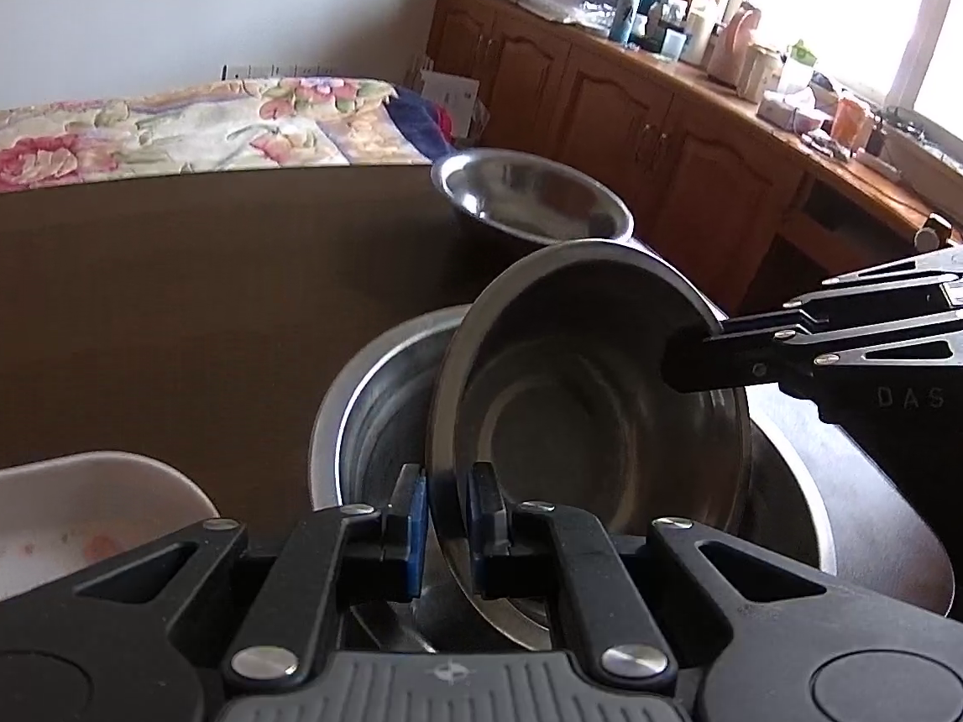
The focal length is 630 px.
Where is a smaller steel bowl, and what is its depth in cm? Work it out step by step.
Pixel: (533, 201)
Edges: (432, 168), (632, 234)
Span in the image = √((632 − 432)² + (234 − 168)²) = 211 px
Actual span ≈ 13.5 cm
Distance from the camera = focal length × actual span ÷ span in the image = 630 × 13.5 ÷ 211 = 40.3 cm
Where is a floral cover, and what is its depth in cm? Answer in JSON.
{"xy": [235, 129], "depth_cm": 112.1}
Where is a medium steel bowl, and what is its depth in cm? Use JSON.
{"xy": [552, 390], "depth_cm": 21.1}
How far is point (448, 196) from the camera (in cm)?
36.7
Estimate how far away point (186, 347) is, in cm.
27.3
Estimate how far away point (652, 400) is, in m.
0.211
